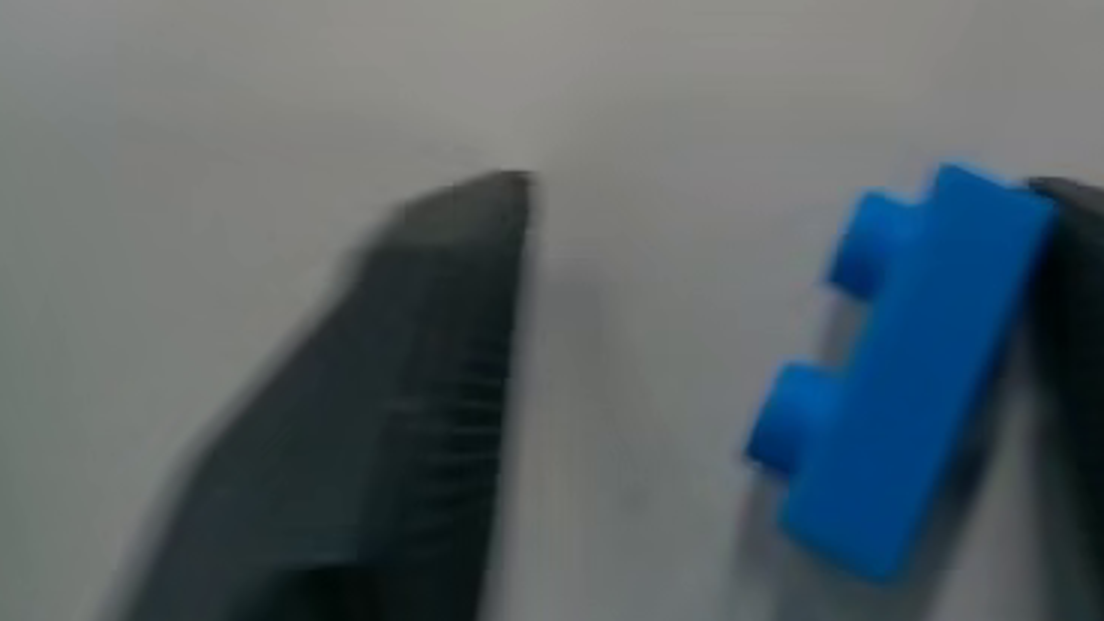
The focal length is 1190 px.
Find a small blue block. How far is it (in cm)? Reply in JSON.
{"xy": [862, 439], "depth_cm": 9.1}
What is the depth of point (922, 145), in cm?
10.3
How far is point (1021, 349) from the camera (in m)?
0.103
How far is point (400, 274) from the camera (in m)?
0.079
